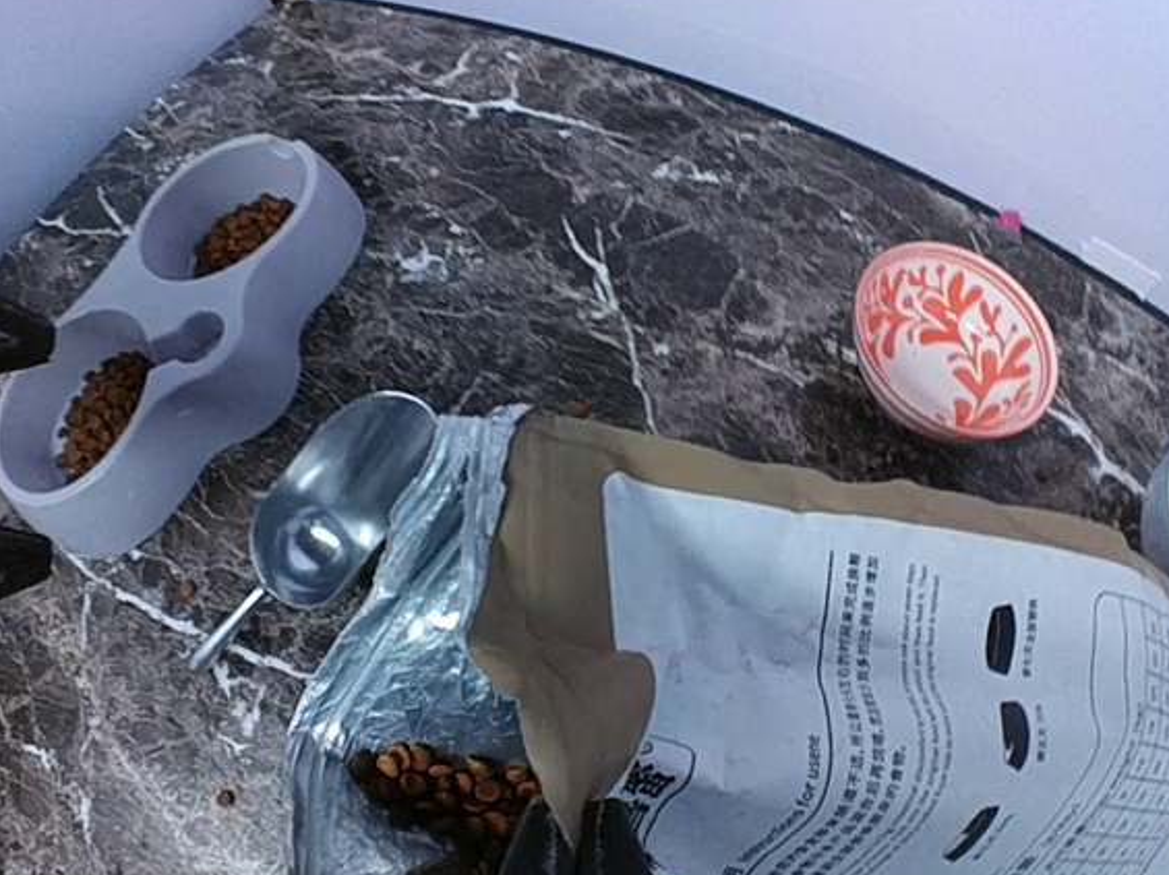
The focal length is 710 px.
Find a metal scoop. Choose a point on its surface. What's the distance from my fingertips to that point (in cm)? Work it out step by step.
Where the fingertips would meet: at (575, 829), depth ≈ 9.4 cm
Metal scoop: at (323, 520), depth ≈ 32.5 cm
Ahead = object depth - fingertip depth = 32.5 - 9.4 = 23.1 cm
Right of the fingertips ≈ -11.9 cm
Down from the fingertips ≈ -2.8 cm
Total distance = √(ahead² + right² + down²) = √(23.1² + (-11.9)² + (-2.8)²) = 26.1 cm
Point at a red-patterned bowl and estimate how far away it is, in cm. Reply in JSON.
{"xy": [956, 348], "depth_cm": 35.2}
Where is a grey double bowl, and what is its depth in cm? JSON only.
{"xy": [222, 334], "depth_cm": 36.1}
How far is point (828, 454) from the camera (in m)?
0.351
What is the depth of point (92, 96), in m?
0.493
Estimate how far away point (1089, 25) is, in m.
0.286
